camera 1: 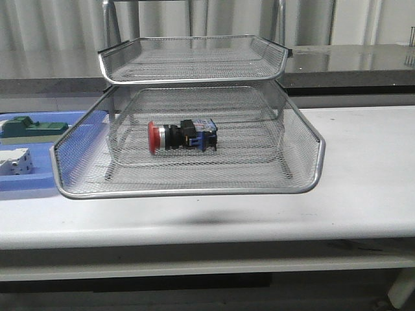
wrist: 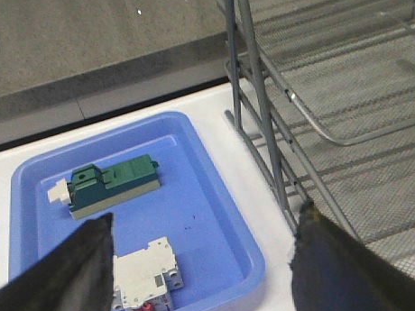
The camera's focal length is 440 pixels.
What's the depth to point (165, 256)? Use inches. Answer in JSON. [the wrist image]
{"result_in": 17.7}
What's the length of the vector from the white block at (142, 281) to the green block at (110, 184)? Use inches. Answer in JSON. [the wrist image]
{"result_in": 6.0}
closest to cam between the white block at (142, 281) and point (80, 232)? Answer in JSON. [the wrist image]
{"result": "point (80, 232)"}
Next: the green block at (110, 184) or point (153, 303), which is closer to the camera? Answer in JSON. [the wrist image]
{"result": "point (153, 303)"}
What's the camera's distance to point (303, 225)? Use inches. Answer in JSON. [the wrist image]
{"result_in": 4.4}
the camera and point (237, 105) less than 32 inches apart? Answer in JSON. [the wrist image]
{"result": true}
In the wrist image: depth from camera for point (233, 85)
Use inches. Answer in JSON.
{"result_in": 22.6}
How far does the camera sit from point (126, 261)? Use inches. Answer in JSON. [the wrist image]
{"result_in": 17.9}
